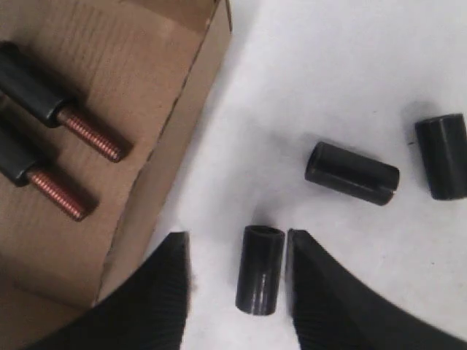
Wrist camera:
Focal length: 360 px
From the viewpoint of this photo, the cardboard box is 0.123 m away.
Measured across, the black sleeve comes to 0.017 m.
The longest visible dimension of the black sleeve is 0.036 m.
